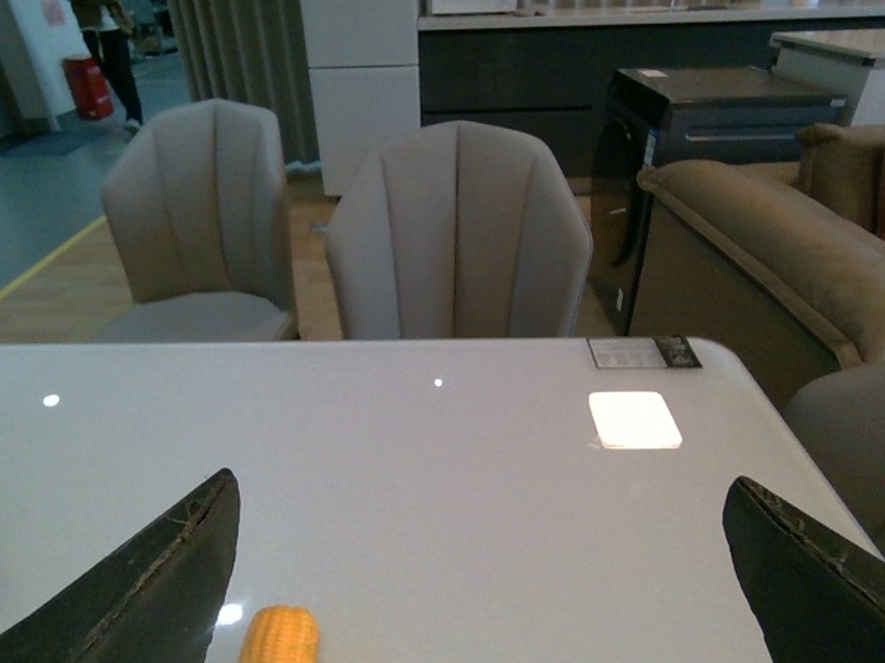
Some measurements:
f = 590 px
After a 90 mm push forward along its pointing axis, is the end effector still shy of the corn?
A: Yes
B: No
A: Yes
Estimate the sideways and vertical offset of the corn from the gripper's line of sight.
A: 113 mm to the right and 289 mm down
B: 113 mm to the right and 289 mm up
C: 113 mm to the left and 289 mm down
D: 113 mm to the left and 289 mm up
C: 113 mm to the left and 289 mm down
